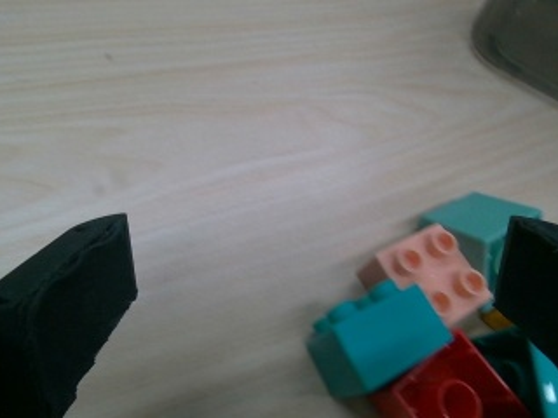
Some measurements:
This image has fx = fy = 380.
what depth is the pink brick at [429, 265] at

131 millimeters

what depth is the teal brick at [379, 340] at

107 millimeters

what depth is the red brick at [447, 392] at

114 millimeters

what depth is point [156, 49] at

187 millimeters

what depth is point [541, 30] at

256 millimeters

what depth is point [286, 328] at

133 millimeters

